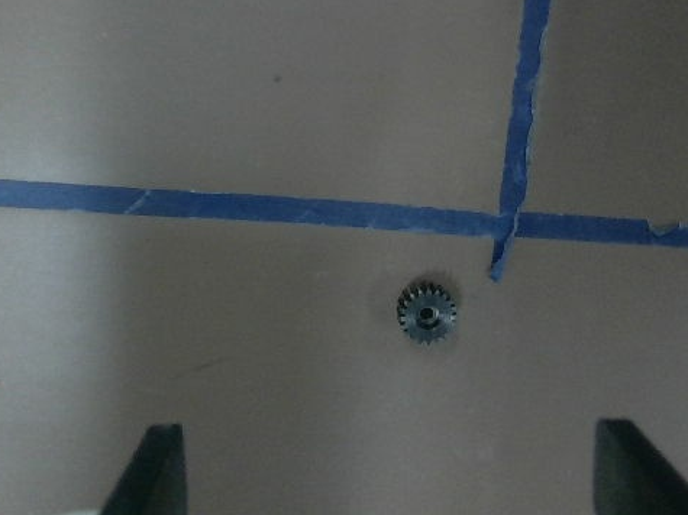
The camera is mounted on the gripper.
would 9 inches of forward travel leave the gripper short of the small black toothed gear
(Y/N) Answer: N
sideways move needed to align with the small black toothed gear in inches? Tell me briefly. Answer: About 0.9 inches right, I think.
